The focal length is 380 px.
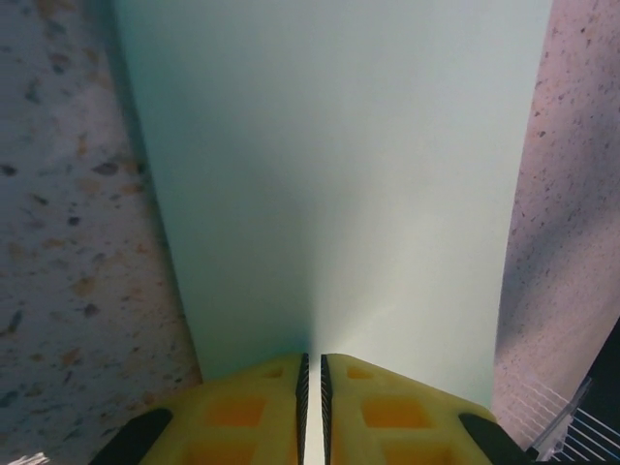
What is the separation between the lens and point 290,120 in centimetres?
6.4

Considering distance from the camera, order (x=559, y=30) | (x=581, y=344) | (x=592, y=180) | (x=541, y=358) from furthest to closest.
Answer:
(x=581, y=344) > (x=541, y=358) > (x=592, y=180) > (x=559, y=30)

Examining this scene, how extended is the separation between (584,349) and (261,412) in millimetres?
483

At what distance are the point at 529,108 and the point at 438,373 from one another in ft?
0.333

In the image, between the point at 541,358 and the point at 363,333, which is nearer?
the point at 363,333

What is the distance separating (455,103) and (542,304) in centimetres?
18.4

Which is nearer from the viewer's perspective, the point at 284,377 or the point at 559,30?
the point at 284,377

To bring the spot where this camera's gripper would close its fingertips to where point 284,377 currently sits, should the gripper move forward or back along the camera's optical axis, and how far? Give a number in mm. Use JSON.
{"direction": "back", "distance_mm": 18}

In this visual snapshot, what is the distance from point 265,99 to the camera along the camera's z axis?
60 mm

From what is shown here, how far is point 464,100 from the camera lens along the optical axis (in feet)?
0.299

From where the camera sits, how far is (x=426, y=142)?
0.291 feet

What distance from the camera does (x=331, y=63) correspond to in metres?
0.065

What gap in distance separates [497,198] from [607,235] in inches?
7.89

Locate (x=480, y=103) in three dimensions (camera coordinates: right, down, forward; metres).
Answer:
(0.044, -0.033, 0.095)

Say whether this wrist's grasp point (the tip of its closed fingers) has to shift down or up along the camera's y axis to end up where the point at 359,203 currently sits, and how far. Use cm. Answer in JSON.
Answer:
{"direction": "up", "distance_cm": 4.0}

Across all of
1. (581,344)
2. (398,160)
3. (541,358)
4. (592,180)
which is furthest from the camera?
(581,344)

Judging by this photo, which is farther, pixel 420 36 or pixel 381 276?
pixel 381 276

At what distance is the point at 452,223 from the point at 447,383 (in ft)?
0.282

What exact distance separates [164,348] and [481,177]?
9.5 centimetres

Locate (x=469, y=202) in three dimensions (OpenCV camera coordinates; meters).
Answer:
(0.047, -0.009, 0.111)

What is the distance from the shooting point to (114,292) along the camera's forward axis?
0.059m

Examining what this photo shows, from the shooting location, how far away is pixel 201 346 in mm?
74

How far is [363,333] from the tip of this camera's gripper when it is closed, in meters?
0.018

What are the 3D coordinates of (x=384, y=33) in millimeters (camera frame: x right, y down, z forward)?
(14, -37, 69)

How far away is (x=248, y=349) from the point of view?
81 millimetres

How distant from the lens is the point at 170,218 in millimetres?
59

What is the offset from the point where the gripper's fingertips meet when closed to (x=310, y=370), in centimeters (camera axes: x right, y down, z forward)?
(-0.1, 0.1, 0.3)
